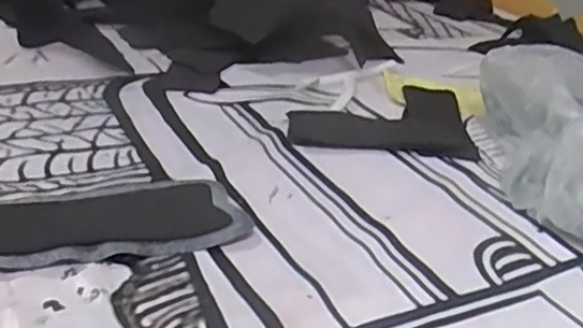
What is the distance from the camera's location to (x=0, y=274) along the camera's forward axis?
459 mm

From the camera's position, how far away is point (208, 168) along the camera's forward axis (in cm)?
63.8

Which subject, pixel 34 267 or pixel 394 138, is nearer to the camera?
pixel 34 267

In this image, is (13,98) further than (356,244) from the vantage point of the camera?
Yes

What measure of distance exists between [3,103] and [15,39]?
297 millimetres

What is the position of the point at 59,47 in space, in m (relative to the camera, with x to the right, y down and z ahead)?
(-0.328, -0.164, 0.944)

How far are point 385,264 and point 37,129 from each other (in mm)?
397

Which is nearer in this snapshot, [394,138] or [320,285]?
[320,285]

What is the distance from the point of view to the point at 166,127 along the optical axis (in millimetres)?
734

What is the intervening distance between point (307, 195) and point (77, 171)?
0.716 ft

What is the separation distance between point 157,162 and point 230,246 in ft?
0.546

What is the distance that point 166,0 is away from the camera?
37.53 inches

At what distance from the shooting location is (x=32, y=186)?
58.6cm

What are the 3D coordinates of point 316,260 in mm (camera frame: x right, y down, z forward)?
(20, 78, 535)

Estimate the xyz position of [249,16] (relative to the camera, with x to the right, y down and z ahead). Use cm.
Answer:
(-6.9, -24.2, 110.1)

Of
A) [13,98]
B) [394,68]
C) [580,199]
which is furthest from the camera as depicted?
[394,68]

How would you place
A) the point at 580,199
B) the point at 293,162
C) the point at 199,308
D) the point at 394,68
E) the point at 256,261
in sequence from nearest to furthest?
the point at 199,308, the point at 256,261, the point at 580,199, the point at 293,162, the point at 394,68

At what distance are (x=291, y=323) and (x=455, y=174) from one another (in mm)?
317

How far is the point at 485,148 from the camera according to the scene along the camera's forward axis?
2.505 feet

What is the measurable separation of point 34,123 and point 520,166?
0.509 metres

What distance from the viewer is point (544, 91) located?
68.6 centimetres

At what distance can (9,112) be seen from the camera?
73.2cm

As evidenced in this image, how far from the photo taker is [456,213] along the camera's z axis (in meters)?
0.612
